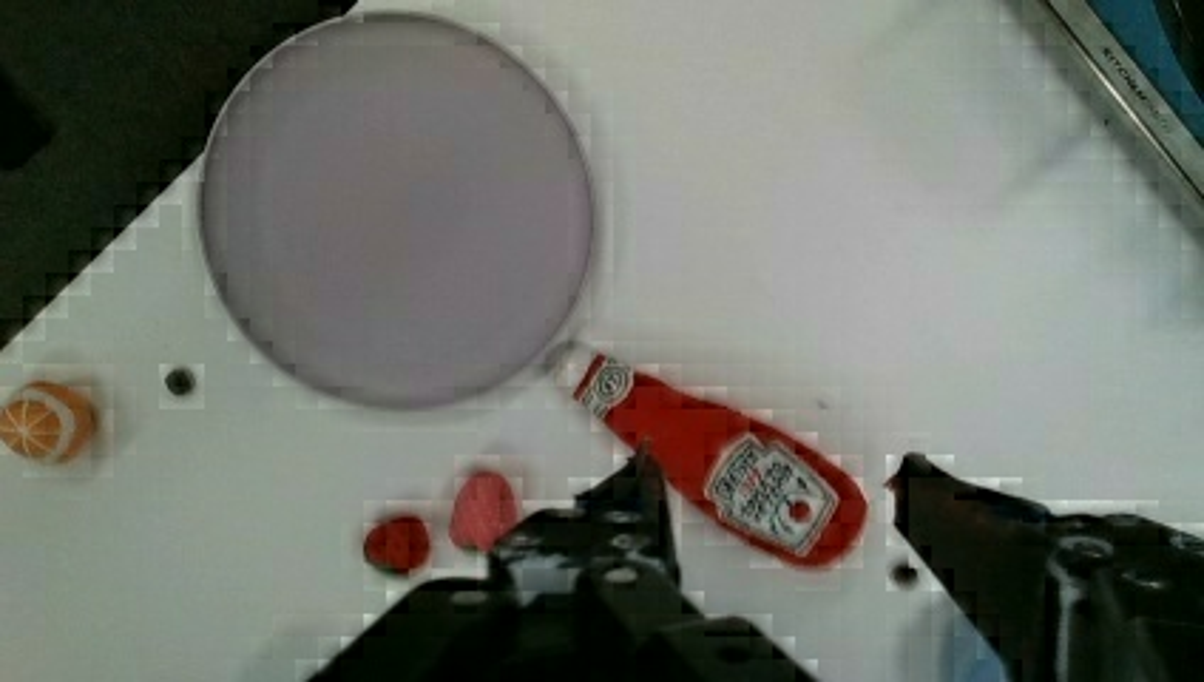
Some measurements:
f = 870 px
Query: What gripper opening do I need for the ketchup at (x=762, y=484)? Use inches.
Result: 2 in
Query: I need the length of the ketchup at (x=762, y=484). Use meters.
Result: 0.21 m
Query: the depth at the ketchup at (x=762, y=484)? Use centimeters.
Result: 51 cm
